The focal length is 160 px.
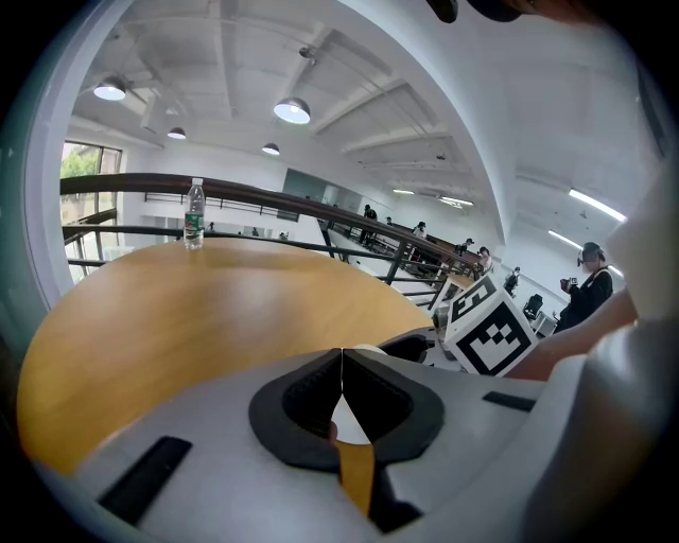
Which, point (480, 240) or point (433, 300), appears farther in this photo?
point (480, 240)

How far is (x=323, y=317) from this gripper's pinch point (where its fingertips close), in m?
0.25

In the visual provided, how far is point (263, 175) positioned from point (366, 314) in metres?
6.83

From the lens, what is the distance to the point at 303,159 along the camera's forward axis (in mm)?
5506

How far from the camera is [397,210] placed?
621.4 centimetres

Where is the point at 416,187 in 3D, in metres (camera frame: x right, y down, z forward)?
(3.025, -3.277, 5.567)

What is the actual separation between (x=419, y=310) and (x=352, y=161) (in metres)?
7.42

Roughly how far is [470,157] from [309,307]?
2426 mm

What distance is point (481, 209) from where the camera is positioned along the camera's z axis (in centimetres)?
453.1

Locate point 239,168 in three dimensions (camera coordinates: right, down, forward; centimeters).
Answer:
(-372.0, -378.1, 476.8)

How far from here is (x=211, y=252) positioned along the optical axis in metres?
0.45

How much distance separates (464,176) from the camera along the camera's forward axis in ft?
12.37

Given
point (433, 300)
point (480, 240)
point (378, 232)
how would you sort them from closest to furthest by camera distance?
point (378, 232) < point (433, 300) < point (480, 240)

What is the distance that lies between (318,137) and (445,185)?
5.08 m

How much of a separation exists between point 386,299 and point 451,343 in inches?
17.27

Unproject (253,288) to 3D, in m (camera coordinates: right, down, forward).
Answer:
(-0.211, 0.047, 0.361)

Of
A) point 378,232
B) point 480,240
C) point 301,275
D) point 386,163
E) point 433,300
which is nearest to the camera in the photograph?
point 301,275

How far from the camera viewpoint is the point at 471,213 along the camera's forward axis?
4761 millimetres

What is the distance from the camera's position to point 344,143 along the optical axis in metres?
5.35

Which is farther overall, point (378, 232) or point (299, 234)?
point (299, 234)

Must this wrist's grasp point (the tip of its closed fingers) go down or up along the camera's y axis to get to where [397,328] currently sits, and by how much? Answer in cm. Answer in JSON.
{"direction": "down", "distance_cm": 10.1}

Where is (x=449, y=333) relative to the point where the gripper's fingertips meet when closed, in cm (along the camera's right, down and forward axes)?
(8.6, 0.2, 0.7)

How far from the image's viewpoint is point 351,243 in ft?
17.17

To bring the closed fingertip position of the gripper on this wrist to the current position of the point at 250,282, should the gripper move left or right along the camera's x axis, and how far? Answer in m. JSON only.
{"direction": "left", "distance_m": 0.237}

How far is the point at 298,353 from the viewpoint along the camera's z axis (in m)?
0.24

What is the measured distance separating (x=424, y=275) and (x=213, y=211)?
7228 millimetres

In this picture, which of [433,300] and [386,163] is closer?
[433,300]
